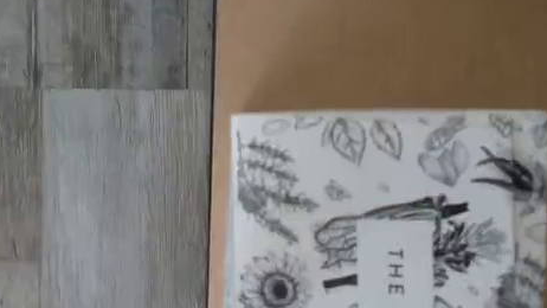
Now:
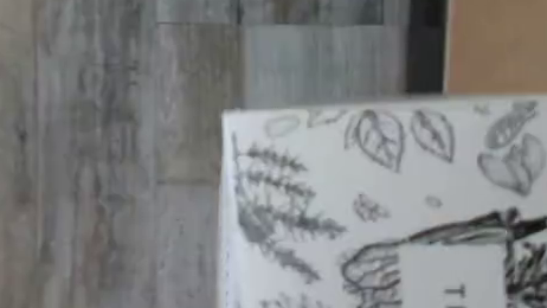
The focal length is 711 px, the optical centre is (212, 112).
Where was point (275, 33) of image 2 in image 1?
[75, 97]
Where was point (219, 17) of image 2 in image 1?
[16, 79]
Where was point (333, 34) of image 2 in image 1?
[136, 98]
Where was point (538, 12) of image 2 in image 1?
[306, 76]
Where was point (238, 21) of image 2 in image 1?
[36, 84]
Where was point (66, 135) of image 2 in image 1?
out of view
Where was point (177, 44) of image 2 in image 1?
out of view
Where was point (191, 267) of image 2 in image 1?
out of view
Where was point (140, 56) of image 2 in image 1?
out of view
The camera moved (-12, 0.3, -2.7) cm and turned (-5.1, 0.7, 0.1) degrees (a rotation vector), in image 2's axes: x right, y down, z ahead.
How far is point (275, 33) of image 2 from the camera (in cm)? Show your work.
Match in image 1: (75, 97)
Lens distortion: small
Corrected for the turn = (75, 97) rotated by (5.1, -0.7, -0.1) degrees = (65, 34)
Disparity in x = 65 − 275 = -210 px
Pixels from centre = 65 − 212 = -147 px
Depth = (focal length × move right − pixels from centre × move ahead) ÷ disparity = (711 × (-12) − (-147) × (-2.7)) ÷ (-210) = (-8532 − 396.9) ÷ (-210) = -8928.9 ÷ (-210) = 42.5 cm
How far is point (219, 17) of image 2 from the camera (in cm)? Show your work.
Match in image 1: (16, 79)
Lens distortion: small
Corrected for the turn = (16, 79) rotated by (5.1, -0.7, -0.1) degrees = (5, 15)
Disparity in x = 5 − 219 = -214 px
Pixels from centre = 5 − 212 = -207 px
Depth = (focal length × move right − pixels from centre × move ahead) ÷ disparity = (711 × (-12) − (-207) × (-2.7)) ÷ (-214) = (-8532 − 558.9) ÷ (-214) = -9090.9 ÷ (-214) = 42.5 cm
